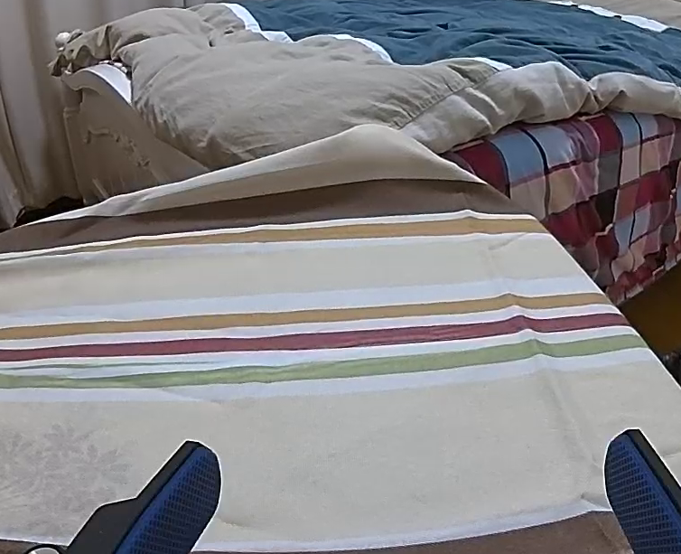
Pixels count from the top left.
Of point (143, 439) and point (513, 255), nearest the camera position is point (143, 439).
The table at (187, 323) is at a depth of 30 cm.
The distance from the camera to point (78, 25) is 161 cm.
